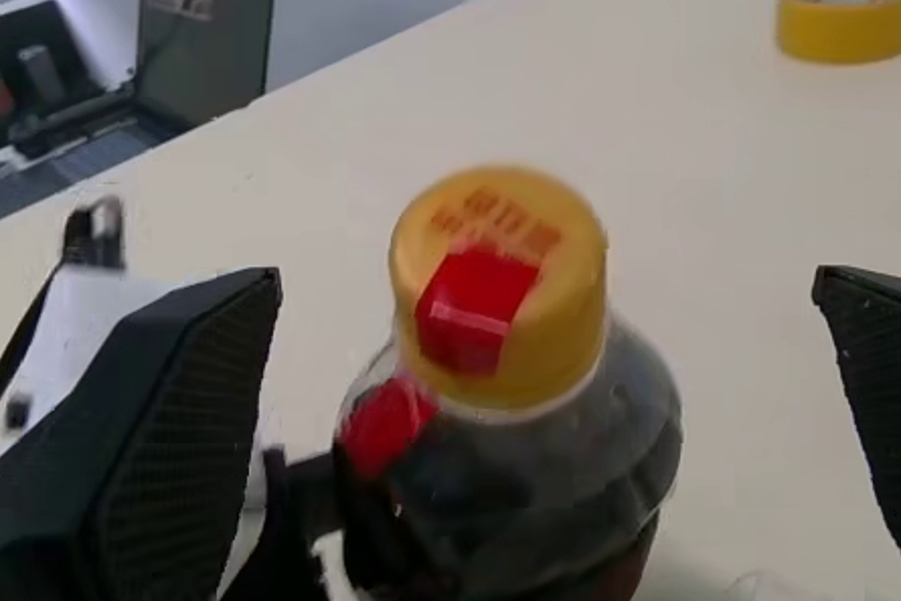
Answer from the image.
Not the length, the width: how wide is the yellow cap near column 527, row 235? about 2.8 centimetres
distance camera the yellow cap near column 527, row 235 about 10.7 centimetres
